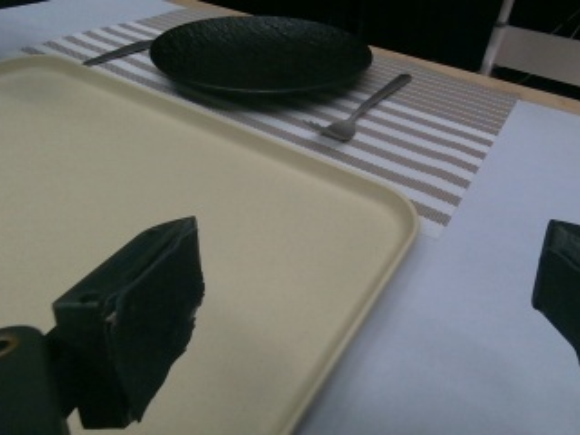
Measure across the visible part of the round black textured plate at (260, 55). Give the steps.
Physical size: about 20.2 cm
Edges: (151, 55), (370, 55)
Apparent size = 370 - 151 = 219 px
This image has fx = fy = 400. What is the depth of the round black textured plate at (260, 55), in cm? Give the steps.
Distance from the camera = focal length * physical size / apparent size = 400 * 20.2 / 219 = 36.9 cm
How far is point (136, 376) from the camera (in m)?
0.068
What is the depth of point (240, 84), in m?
0.344
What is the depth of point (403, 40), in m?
2.120
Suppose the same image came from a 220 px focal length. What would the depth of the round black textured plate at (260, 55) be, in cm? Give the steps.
Distance from the camera = focal length * physical size / apparent size = 220 * 20.2 / 219 = 20.3 cm
